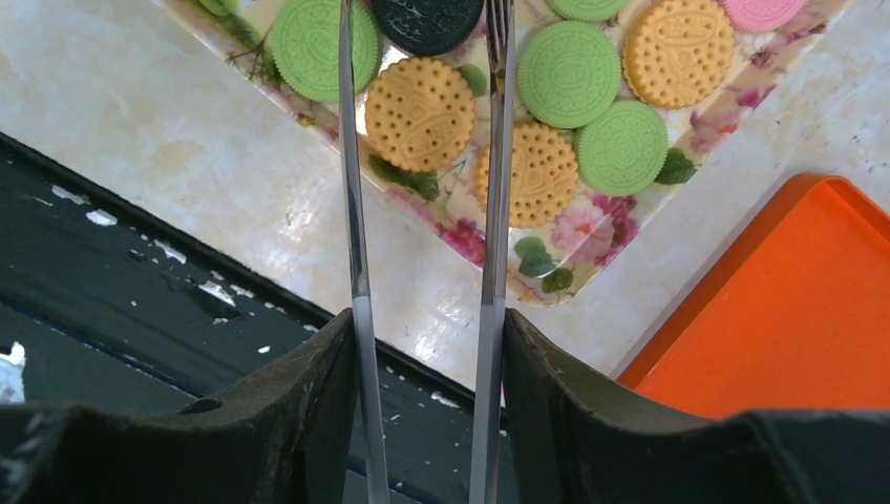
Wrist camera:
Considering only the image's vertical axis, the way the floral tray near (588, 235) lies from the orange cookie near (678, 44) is down.
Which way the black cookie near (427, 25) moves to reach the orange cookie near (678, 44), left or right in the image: right.
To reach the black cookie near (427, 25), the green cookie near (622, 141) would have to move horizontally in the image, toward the left.
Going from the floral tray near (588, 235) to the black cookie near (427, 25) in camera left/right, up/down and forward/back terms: 3 inches left, 3 inches up and 2 inches back.
